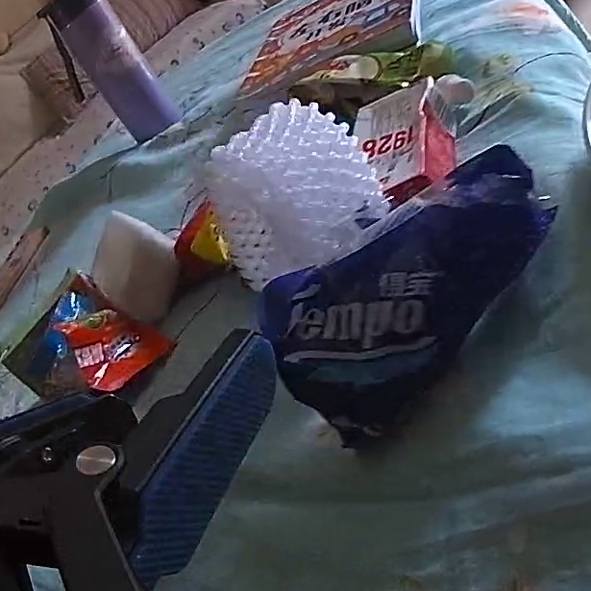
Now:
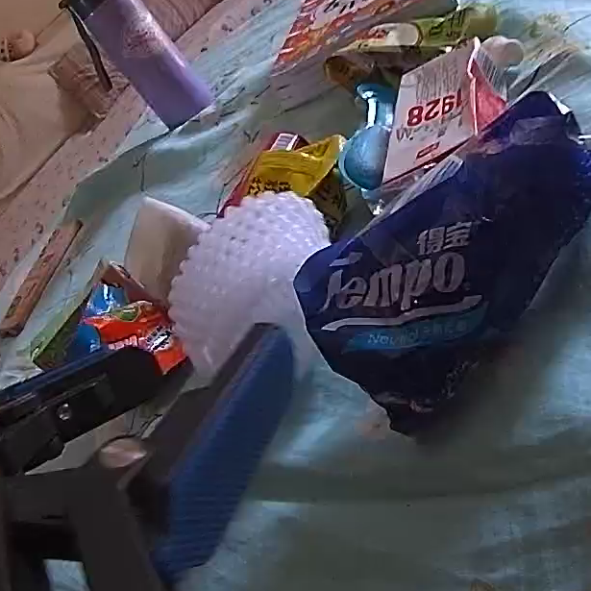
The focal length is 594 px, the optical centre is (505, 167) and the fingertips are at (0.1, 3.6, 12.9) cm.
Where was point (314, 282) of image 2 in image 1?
[273, 308]
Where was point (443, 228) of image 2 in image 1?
[405, 274]
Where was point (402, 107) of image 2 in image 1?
[357, 139]
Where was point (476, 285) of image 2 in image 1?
[432, 327]
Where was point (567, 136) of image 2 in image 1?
[526, 195]
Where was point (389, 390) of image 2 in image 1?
[344, 415]
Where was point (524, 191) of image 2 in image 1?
[482, 244]
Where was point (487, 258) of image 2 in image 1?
[444, 303]
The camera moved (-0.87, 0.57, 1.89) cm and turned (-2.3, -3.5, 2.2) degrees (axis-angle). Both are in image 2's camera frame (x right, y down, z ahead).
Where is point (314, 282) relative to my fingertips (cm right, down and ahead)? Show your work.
Match in image 1: (273, 308)
Lens distortion: too large to triangulate
Estimated depth ≈ 16.9 cm
Right of the camera ≈ -5.7 cm
Down from the camera ≈ 3.4 cm
From the fingertips = (right, down, depth) - fingertips = (-5.7, 3.4, 16.9) - (0.1, 3.6, 12.9) = (-5.8, -0.2, 4.0) cm
Between the fingers? no
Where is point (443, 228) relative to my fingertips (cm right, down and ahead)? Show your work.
Match in image 1: (405, 274)
Lens distortion: too large to triangulate
Estimated depth ≈ 16.4 cm
Right of the camera = (x - centre x) · depth / focal length = (443 - 505) · 16.4 / 594 = -1.7 cm
Down from the camera = (y - centre y) · depth / focal length = (228 - 167) · 16.4 / 594 = 1.7 cm
From the fingertips = (right, down, depth) - fingertips = (-1.7, 1.7, 16.4) - (0.1, 3.6, 12.9) = (-1.8, -1.9, 3.5) cm
Between the fingers? no
